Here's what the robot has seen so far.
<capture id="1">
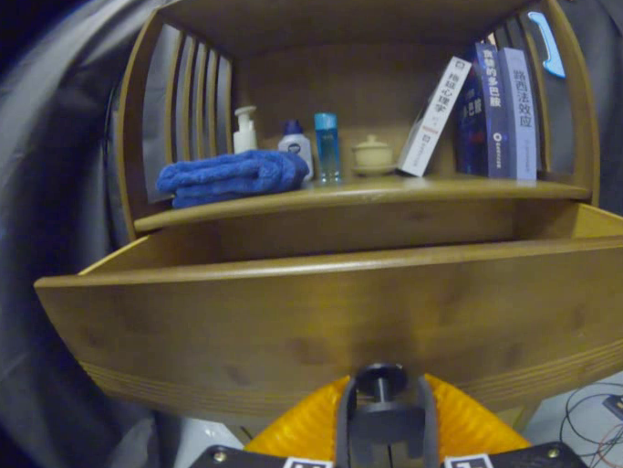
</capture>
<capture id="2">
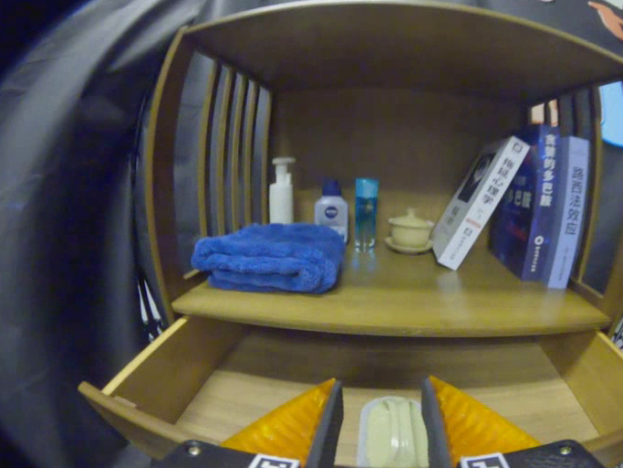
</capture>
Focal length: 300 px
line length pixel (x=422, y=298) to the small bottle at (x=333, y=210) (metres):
0.278
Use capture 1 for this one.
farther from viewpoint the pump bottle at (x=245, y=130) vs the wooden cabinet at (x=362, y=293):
pump bottle
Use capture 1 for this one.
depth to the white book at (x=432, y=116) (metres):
0.397
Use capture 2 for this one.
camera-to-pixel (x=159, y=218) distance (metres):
0.308
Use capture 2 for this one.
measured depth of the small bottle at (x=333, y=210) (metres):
0.548
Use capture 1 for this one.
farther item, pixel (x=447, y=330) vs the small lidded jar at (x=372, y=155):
small lidded jar at (x=372, y=155)
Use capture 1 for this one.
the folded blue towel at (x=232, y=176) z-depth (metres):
0.340
